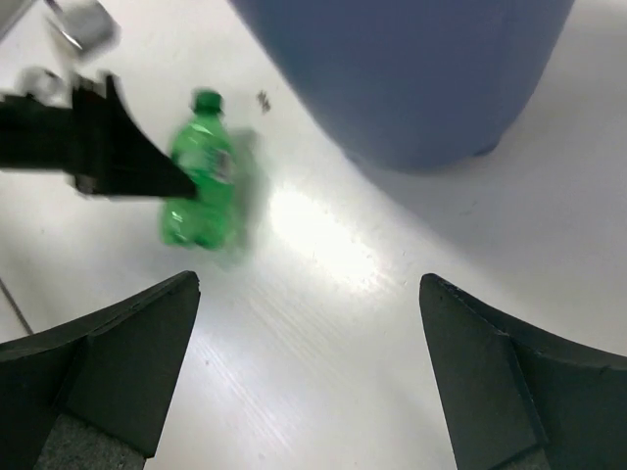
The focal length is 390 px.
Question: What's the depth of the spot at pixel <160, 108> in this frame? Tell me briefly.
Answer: About 48.7cm from the camera.

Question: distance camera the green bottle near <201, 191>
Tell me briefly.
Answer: 35.2cm, roughly.

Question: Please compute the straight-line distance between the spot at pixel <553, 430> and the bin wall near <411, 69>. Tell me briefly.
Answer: Best guess: 17.7cm.

